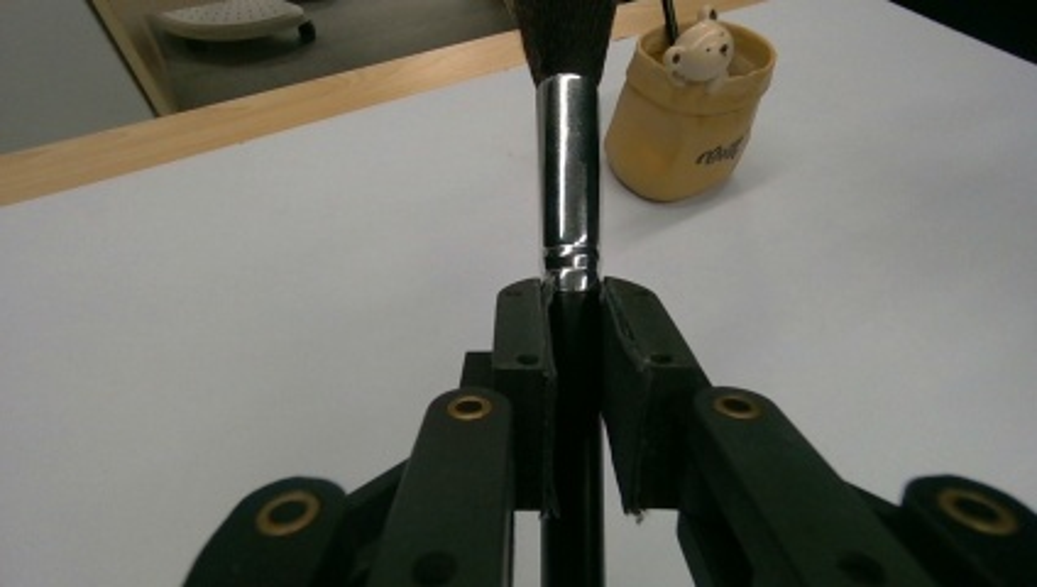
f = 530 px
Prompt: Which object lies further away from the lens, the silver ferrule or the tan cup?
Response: The tan cup.

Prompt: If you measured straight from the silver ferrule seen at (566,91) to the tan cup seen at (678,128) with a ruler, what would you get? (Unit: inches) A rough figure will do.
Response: Approximately 8 inches.

